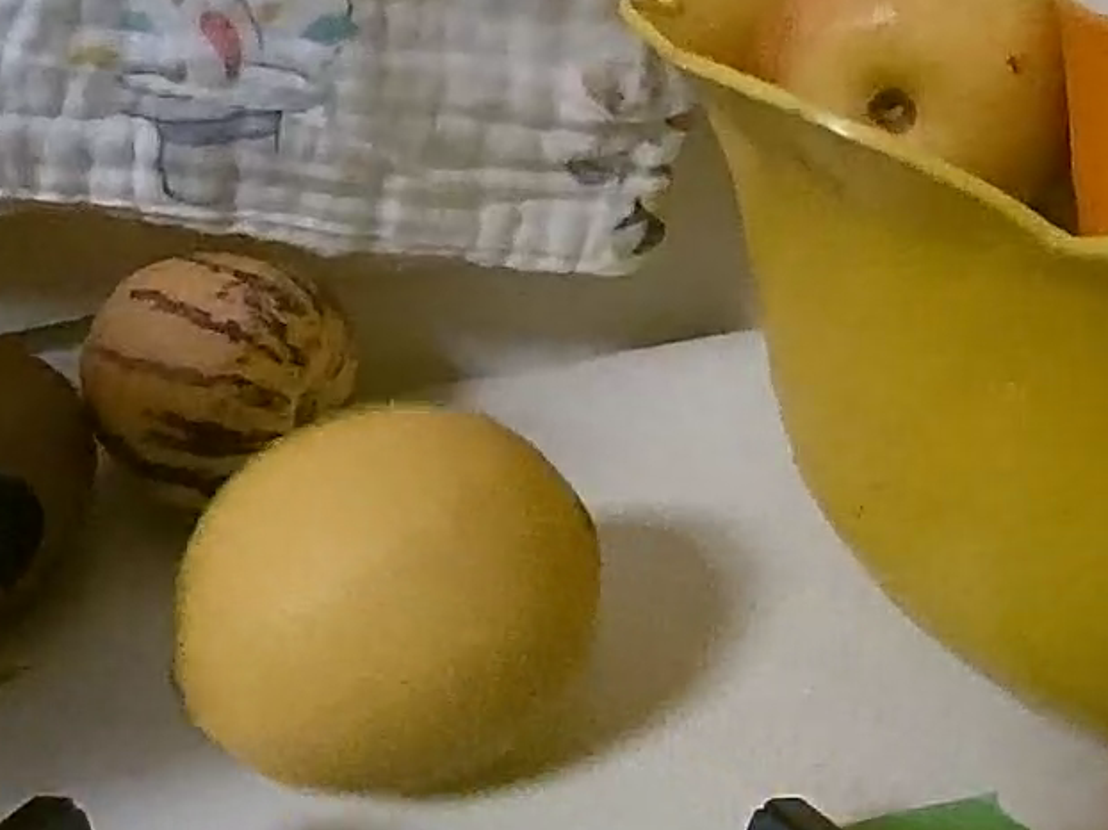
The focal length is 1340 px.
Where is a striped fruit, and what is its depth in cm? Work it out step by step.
Location: (207, 355)
Opposite edges: (102, 436), (315, 284)
Size in pixels = √((315 − 102)² + (436 − 284)²) = 262 px
True size ≈ 5.0 cm
Depth = focal length × true size / size in pixels = 1340 × 5.0 / 262 = 25.6 cm
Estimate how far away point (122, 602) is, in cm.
24.4
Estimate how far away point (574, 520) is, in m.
0.191
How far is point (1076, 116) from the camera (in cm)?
16.9
